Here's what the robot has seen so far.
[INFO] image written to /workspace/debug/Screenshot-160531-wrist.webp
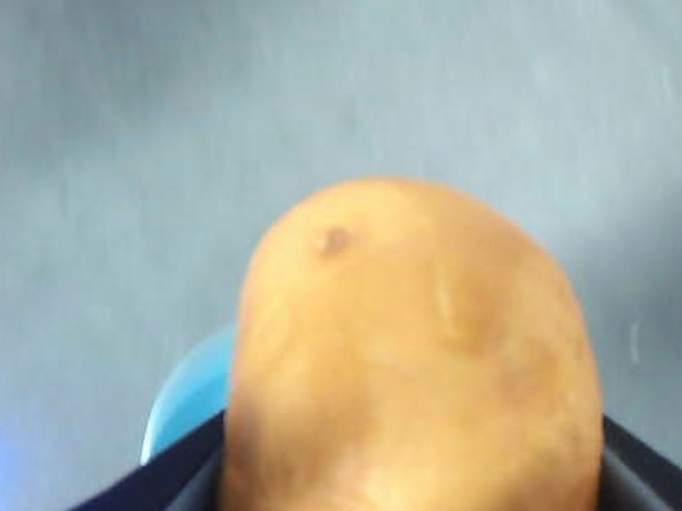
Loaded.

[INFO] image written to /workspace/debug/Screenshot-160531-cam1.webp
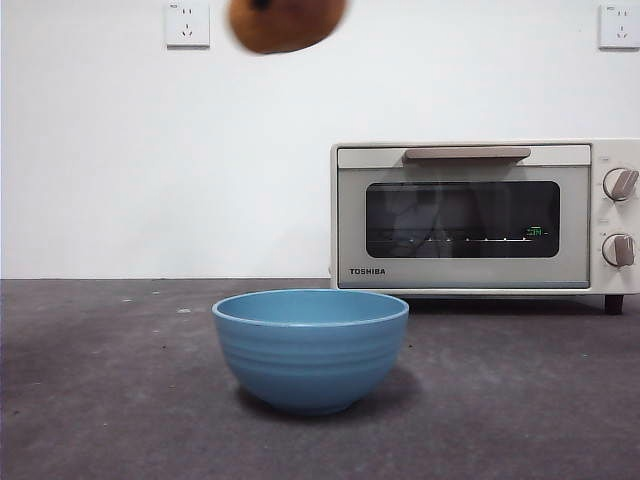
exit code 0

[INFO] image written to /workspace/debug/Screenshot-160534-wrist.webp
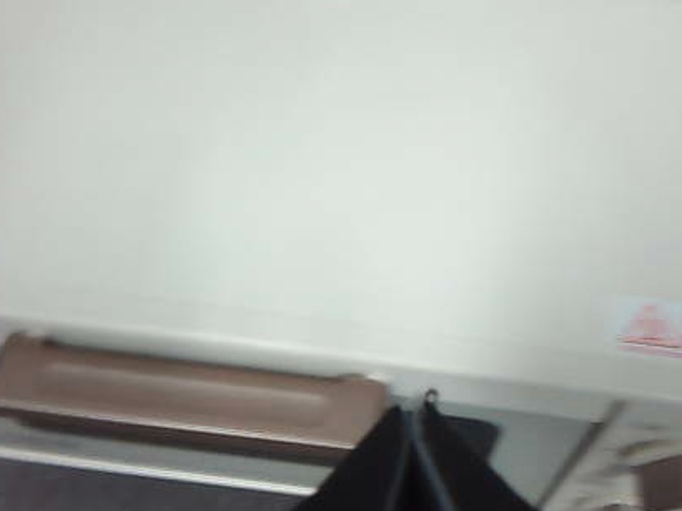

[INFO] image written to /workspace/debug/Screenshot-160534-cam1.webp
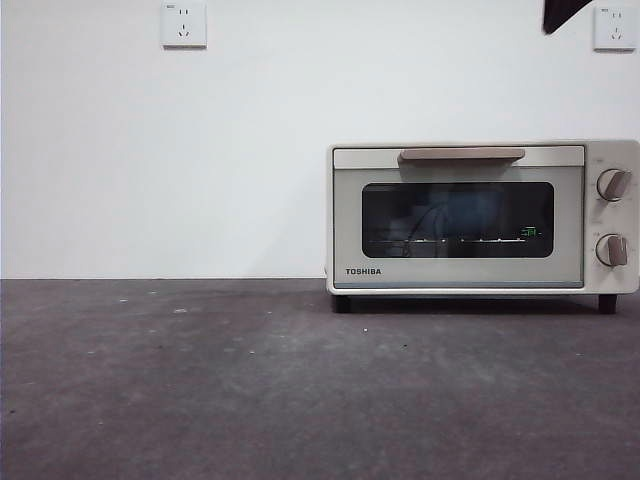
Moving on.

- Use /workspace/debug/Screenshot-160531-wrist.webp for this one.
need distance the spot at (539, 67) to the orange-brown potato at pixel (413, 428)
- Approximately 345 mm.
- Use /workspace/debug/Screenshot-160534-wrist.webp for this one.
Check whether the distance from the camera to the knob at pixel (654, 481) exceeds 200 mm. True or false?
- True
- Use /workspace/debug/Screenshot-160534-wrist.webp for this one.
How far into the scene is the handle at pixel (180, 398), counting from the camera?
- About 258 mm.
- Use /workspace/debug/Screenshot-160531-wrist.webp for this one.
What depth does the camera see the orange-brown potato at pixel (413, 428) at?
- 86 mm.
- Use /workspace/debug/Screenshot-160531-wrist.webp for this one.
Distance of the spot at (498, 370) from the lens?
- Estimated at 90 mm.
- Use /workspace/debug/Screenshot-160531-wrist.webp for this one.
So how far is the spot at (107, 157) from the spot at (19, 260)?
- It's about 64 mm.
